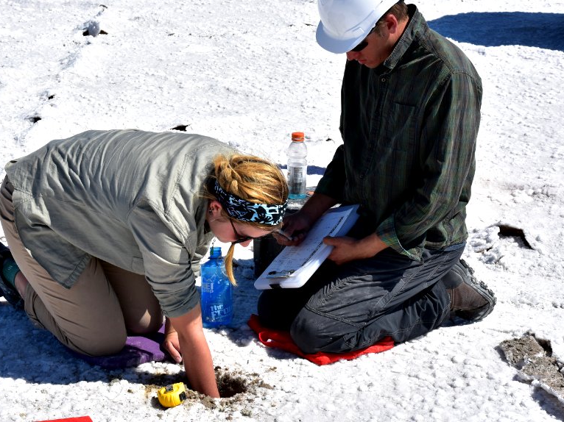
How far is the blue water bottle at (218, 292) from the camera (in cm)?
347.3
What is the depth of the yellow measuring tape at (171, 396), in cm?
282.2
